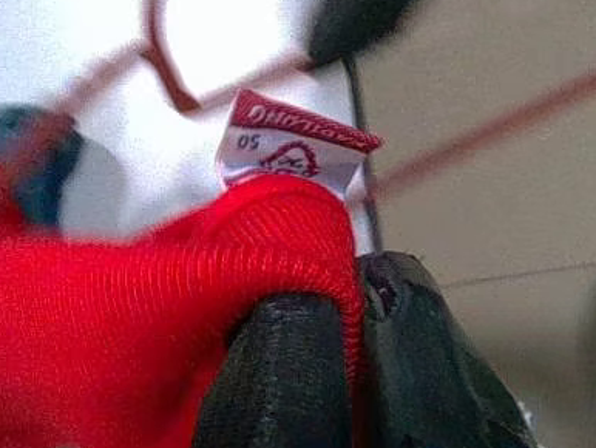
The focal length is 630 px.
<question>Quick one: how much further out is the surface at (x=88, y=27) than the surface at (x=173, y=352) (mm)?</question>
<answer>approx. 242 millimetres</answer>
